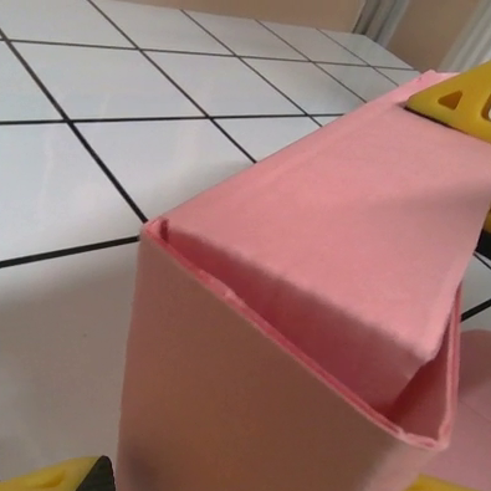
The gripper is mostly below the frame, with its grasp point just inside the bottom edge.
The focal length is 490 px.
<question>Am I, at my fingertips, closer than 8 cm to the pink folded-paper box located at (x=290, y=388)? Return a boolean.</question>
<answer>true</answer>
